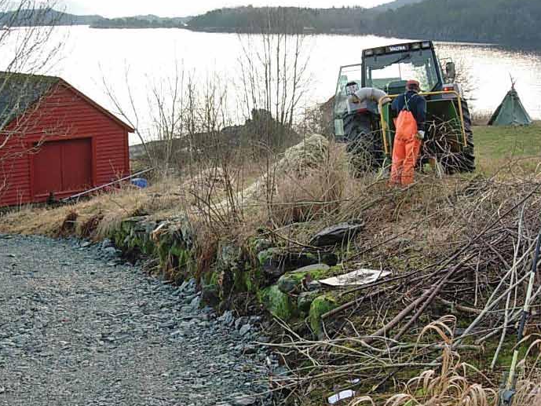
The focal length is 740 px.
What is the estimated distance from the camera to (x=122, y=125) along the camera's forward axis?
27160mm

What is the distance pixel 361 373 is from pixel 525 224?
216cm

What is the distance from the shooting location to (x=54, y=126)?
25421 mm

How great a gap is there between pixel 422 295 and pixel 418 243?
5.32ft

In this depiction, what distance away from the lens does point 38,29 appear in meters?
25.8

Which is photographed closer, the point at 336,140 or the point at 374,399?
the point at 374,399

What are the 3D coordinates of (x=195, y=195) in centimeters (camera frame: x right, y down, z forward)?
(-111, -10, 1090)

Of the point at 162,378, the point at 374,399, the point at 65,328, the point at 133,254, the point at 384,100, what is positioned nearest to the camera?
the point at 374,399

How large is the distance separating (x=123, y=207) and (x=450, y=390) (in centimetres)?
1190

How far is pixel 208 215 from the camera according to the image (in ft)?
37.0

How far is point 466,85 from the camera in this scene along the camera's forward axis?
4256cm

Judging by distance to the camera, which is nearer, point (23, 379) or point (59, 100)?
point (23, 379)

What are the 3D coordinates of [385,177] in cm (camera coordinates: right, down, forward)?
(163, -36, 1066)

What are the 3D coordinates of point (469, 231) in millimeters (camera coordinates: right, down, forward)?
(1926, 275, 7312)

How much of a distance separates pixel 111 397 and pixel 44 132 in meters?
18.6

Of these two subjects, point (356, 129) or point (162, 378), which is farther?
point (356, 129)

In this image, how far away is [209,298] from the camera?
35.3 feet

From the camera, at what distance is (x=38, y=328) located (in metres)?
10.0

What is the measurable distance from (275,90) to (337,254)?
2288 centimetres

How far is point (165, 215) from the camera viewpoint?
1431cm

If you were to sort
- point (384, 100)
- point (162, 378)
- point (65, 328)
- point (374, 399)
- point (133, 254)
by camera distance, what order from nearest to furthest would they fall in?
point (374, 399), point (162, 378), point (65, 328), point (384, 100), point (133, 254)

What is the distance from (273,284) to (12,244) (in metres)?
9.72

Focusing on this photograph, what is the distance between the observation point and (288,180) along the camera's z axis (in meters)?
11.0
